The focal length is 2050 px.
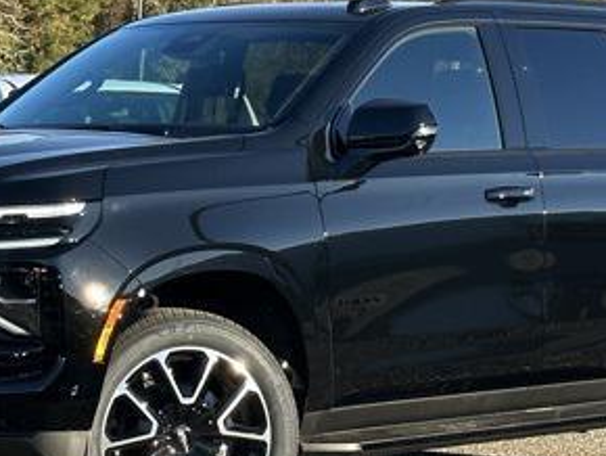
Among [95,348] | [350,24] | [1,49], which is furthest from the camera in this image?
[1,49]

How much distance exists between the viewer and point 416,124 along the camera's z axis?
7.13m

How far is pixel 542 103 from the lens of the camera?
26.3 ft

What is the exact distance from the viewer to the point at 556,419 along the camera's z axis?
7977mm

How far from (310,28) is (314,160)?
2.63ft

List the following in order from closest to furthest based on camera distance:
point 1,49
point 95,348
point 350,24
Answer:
point 95,348
point 350,24
point 1,49

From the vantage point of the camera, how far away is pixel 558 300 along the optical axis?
25.7ft

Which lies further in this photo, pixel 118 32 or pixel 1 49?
pixel 1 49

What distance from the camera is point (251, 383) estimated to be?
22.6 ft

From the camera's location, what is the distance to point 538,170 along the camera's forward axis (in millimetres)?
7834

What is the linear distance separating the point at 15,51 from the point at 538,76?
235 ft

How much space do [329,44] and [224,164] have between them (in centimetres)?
88

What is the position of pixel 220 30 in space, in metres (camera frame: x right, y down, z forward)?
(-0.32, -0.77, 7.95)

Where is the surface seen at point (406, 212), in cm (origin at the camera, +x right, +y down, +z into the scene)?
(37, -6, 734)

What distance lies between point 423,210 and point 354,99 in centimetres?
47

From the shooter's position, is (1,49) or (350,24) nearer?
(350,24)

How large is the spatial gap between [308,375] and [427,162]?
932 mm

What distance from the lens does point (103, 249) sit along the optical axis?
21.5ft

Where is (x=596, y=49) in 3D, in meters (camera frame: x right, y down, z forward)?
(1.20, -0.73, 8.37)

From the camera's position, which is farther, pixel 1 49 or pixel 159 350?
pixel 1 49

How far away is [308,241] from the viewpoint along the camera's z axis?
23.1ft

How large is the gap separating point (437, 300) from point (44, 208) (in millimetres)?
1631

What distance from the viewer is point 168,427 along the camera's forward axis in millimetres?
6829
